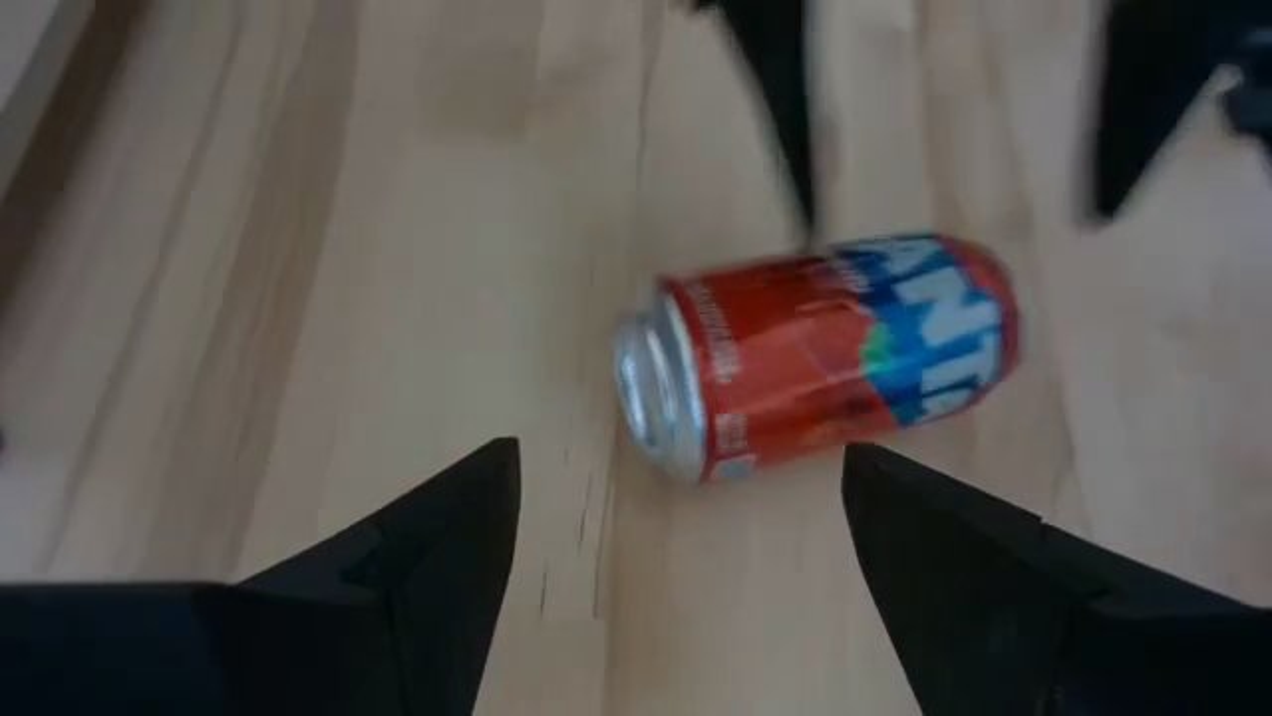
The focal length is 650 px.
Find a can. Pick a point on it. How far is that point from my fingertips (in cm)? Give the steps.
Where the fingertips would meet: pixel (700, 477), depth ≈ 11.0 cm
Can: pixel (835, 358), depth ≈ 16.8 cm
Forward = object depth - fingertip depth = 16.8 - 11.0 = 5.8 cm
Right of the fingertips ≈ 4.1 cm
Down from the fingertips ≈ -2.1 cm
Distance = √(forward² + right² + down²) = √(5.8² + 4.1² + (-2.1)²) = 7.4 cm
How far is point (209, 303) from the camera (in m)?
0.214
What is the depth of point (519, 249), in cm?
24.0
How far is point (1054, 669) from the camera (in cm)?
6.3
